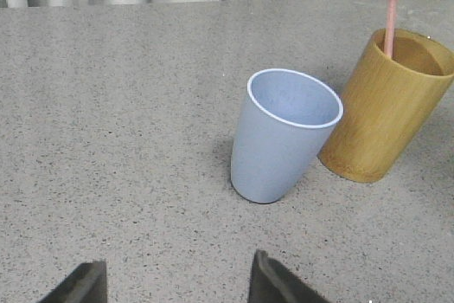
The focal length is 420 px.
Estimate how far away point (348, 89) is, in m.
0.41
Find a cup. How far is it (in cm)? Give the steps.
Pixel: (291, 112)
Edges: (269, 202), (301, 73)
Size in the image = √((301 - 269)² + (202 - 73)²) = 133 px
True size ≈ 11.6 cm
Depth = focal length · true size / size in the image = 420 · 11.6 / 133 = 36.6 cm
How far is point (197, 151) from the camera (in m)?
0.44
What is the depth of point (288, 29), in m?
0.67
